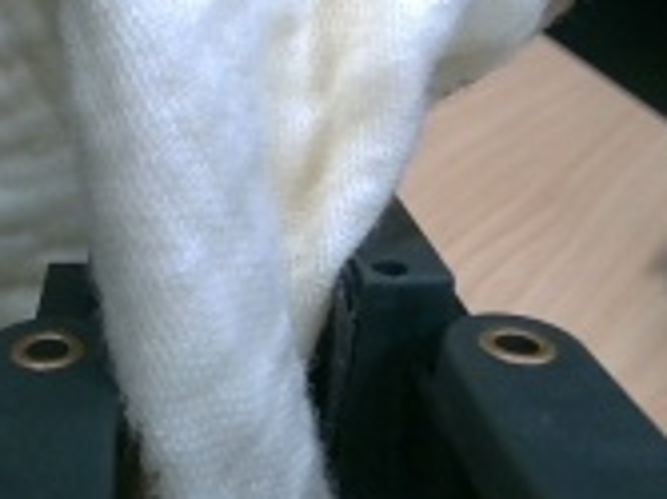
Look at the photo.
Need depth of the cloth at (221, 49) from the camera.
around 3.0 inches
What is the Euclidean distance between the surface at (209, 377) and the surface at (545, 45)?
around 24.7 inches
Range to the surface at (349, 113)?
around 3.6 inches
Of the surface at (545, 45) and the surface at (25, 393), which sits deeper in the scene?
the surface at (545, 45)
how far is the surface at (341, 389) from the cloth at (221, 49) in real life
around 1.4 inches
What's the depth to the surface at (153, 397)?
around 2.8 inches
